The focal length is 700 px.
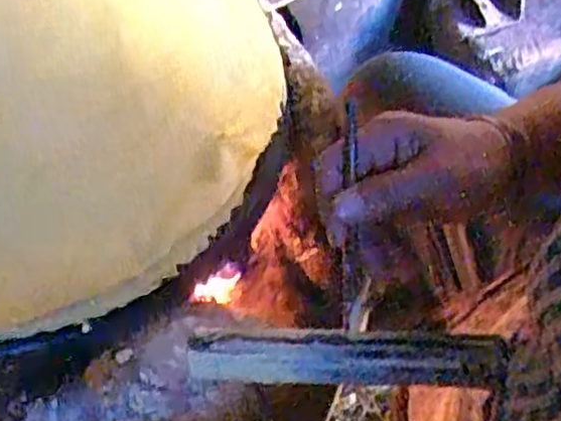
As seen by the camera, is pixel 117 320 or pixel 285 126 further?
pixel 285 126

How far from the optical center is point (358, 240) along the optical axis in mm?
699

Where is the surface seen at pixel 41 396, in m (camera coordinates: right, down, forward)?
(-0.173, 0.134, 0.508)

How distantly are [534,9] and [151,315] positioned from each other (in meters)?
0.743

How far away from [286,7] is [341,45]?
0.125m

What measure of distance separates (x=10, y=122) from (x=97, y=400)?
251 millimetres

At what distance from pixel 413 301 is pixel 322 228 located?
0.378 feet

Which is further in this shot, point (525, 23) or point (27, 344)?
point (525, 23)

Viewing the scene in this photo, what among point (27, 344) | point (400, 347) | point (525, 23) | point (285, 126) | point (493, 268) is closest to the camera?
point (400, 347)

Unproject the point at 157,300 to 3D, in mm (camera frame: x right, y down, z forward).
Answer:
(-95, 69, 541)

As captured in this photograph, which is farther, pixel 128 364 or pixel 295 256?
pixel 295 256

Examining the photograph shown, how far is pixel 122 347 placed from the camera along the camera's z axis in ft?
1.723

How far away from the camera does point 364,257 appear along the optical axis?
703 millimetres

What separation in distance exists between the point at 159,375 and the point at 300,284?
0.694 ft

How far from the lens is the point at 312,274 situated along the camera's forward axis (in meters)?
0.705

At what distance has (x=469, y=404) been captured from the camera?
0.423m

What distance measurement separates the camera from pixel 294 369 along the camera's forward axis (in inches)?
15.75

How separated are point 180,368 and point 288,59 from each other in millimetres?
369

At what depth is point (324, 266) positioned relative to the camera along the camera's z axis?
2.314 feet

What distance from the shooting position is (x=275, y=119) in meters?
0.666

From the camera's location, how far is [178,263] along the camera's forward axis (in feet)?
1.839

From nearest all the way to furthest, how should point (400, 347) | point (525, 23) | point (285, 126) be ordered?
point (400, 347) < point (285, 126) < point (525, 23)

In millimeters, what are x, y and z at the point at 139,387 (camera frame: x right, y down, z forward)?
(-106, 133, 528)
